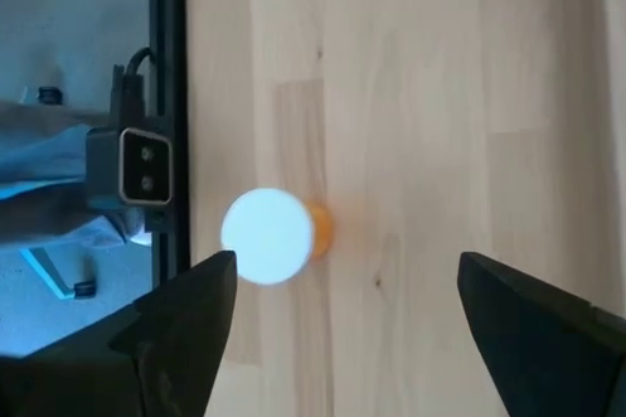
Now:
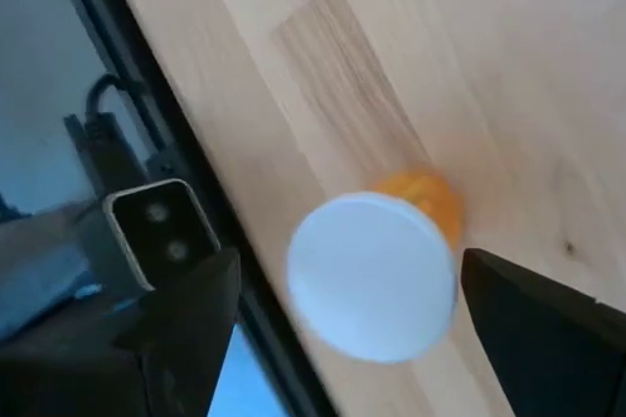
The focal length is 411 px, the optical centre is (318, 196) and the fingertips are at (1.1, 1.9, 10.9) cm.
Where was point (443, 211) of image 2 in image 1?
[321, 231]
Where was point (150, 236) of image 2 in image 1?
[137, 167]
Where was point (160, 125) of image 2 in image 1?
[169, 99]
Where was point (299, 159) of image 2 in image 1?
[250, 163]
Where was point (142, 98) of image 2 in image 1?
[165, 76]
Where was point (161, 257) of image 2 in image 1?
[138, 183]
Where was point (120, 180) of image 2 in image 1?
[131, 121]
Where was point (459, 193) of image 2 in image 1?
[334, 226]
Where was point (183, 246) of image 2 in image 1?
[150, 181]
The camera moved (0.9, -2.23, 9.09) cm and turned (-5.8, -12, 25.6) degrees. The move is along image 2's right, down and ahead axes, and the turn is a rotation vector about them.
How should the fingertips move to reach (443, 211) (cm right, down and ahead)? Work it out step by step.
Match in image 1: (321, 231)
Lens distortion: small
Without the rotation = (321, 231) rotated by (5.8, 12, -25.6) degrees = (412, 167)
Parallax in y = 167 − 211 = -44 px
Pixels from centre = 167 − 196 = -29 px
Depth = (focal length × move down − pixels from centre × move ahead) / parallax = (411 × (-2.23) − (-29) × 9.09) / (-44) = (-916.53 − (-263.61)) / (-44) = -652.92 / (-44) = 14.8 cm
Right of the camera = (x − centre x) × depth / focal length = (443 − 318) × 14.8 / 411 = 4.5 cm
Down from the camera = (y − centre y) × depth / focal length = (211 − 196) × 14.8 / 411 = 0.5 cm
From the fingertips = (right, down, depth) − fingertips = (4.5, 0.5, 14.8) − (1.1, 1.9, 10.9) = (3.4, -1.4, 3.9) cm
Between the fingers? no
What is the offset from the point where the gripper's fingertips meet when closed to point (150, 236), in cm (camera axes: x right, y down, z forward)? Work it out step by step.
Match in image 1: (137, 167)
Lens distortion: small
Without the rotation = (137, 167) rotated by (5.8, 12, -25.6) degrees = (226, 187)
Parallax in x = 226 − 150 = 76 px
Pixels from centre = 226 − 318 = -92 px
Depth = (focal length × move right − pixels from centre × move ahead) / parallax = (411 × 0.9 − (-92) × 9.09) / 76 = (369.9 − (-836.28)) / 76 = 1206.18 / 76 = 15.9 cm
Right of the camera = (x − centre x) × depth / focal length = (150 − 318) × 15.9 / 411 = -6.5 cm
Down from the camera = (y − centre y) × depth / focal length = (236 − 196) × 15.9 / 411 = 1.5 cm
From the fingertips = (right, down, depth) − fingertips = (-6.5, 1.5, 15.9) − (1.1, 1.9, 10.9) = (-7.6, -0.4, 5.0) cm
Between the fingers? no
